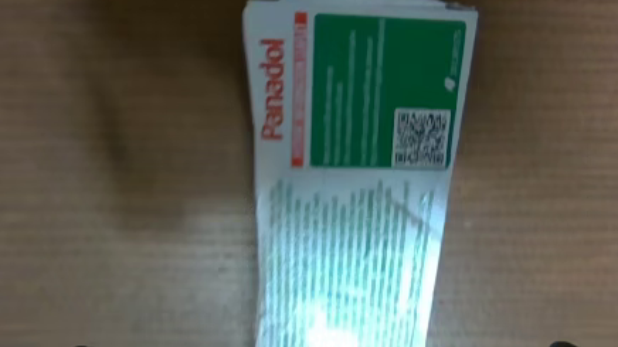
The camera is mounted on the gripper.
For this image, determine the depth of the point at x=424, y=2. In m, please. Approx. 0.109 m
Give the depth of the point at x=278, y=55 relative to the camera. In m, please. Approx. 0.107 m
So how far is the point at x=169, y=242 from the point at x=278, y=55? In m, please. Approx. 0.072 m
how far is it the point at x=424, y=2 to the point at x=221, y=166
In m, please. Approx. 0.072 m
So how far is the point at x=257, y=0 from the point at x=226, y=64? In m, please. Approx. 0.031 m
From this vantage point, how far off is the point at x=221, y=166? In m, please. Approx. 0.141 m
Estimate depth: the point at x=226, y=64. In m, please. Approx. 0.135 m
